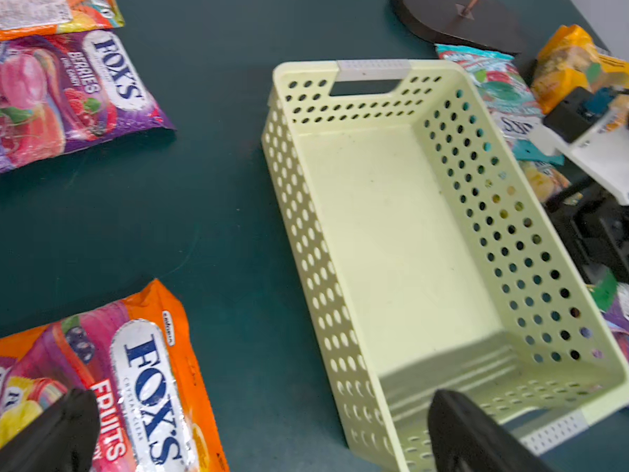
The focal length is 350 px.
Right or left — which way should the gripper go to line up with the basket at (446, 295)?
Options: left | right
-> right
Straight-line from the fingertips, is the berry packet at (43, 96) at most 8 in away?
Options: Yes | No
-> No
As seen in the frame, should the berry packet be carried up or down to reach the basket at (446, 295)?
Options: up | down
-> down
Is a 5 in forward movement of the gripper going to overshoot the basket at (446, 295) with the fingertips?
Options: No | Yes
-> No
